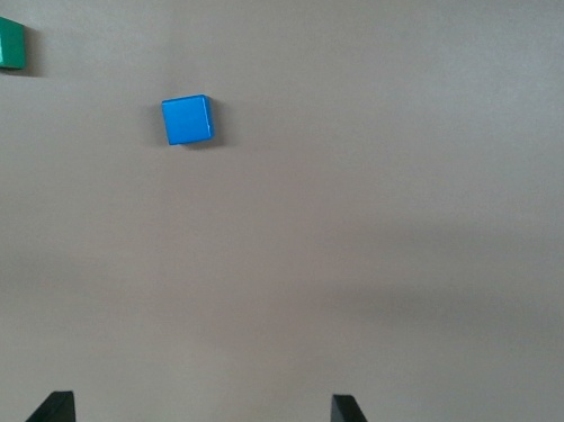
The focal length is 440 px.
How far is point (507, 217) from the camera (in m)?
0.558
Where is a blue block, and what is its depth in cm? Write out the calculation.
Location: (187, 115)
Edges: (165, 123), (211, 115)
Size in the image = sqrt((211 - 165)^2 + (123 - 115)^2) = 47 px
Real size ≈ 5.2 cm
Distance = focal length * real size / size in the image = 440 * 5.2 / 47 = 48.7 cm
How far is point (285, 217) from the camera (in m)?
0.570
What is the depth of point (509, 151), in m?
0.534
